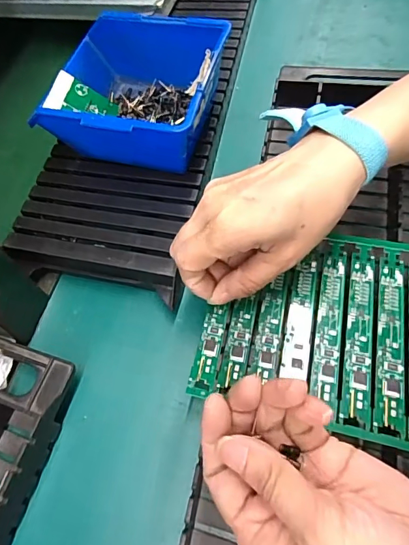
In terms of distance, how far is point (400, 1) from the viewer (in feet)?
1.47

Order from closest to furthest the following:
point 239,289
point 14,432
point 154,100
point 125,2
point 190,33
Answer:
point 239,289, point 14,432, point 190,33, point 154,100, point 125,2

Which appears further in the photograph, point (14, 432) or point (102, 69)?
point (102, 69)

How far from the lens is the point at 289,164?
0.769 ft

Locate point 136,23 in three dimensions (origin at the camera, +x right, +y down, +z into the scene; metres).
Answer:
(-0.055, -0.203, 0.324)

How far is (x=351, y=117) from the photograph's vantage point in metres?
0.25

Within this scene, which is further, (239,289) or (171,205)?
(171,205)

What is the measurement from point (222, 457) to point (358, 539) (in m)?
0.06

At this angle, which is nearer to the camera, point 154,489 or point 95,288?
point 154,489

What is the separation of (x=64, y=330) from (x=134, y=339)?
55mm

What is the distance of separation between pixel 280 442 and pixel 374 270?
0.413ft

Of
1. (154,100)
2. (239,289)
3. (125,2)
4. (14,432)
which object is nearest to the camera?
(239,289)

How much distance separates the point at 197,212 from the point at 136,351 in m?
0.12

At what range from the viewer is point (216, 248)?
230 mm

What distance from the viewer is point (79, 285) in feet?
1.08

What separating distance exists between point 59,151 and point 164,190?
103 mm

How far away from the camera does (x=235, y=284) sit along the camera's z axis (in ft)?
0.83

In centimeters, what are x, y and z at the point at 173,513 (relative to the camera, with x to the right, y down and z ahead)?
(-1.9, 13.7, 26.4)

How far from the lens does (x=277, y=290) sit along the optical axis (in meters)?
0.28

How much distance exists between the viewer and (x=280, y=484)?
0.19 meters

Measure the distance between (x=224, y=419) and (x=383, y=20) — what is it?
43.9 cm

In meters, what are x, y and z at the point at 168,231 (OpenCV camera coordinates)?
(-0.027, -0.031, 0.306)

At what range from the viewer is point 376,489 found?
197 mm
